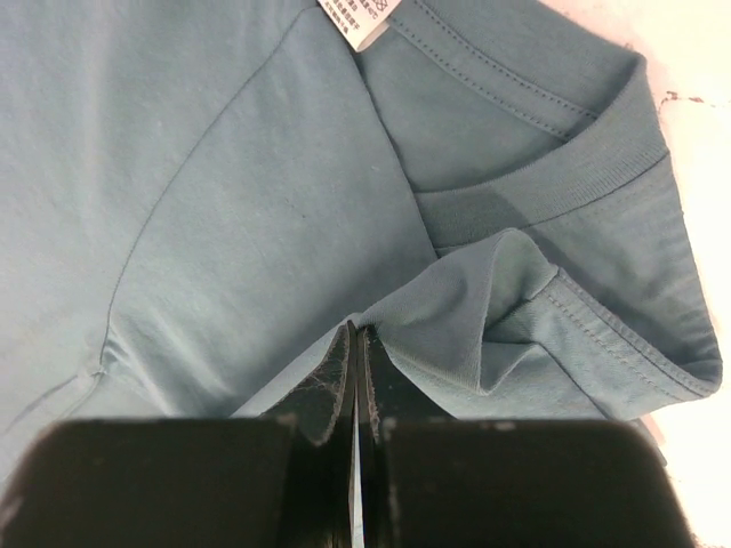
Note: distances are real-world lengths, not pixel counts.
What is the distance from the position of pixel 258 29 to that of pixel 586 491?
0.165 meters

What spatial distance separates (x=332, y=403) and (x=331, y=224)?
0.105 metres

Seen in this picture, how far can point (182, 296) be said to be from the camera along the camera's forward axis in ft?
0.731

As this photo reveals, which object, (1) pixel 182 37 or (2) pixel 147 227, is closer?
(1) pixel 182 37

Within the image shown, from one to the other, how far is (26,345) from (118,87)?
0.647 ft

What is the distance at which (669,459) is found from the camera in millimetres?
185

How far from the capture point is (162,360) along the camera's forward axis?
0.815ft

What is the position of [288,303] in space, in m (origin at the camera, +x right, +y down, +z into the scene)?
(-0.034, 0.013, 0.205)

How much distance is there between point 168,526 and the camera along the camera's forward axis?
0.096 feet

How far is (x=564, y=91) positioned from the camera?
0.139 meters

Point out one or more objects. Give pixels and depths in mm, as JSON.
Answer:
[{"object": "collar", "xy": [537, 188], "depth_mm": 146}, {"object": "cloth", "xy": [440, 308], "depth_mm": 148}]

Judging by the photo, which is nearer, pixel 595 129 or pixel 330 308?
pixel 595 129

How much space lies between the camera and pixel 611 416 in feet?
0.547

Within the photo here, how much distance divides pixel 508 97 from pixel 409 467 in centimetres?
13.8

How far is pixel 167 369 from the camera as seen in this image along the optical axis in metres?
0.250

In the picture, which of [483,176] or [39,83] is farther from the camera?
[39,83]

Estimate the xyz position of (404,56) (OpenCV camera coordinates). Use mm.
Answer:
(14, -71, 145)

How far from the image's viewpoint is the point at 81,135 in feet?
0.659
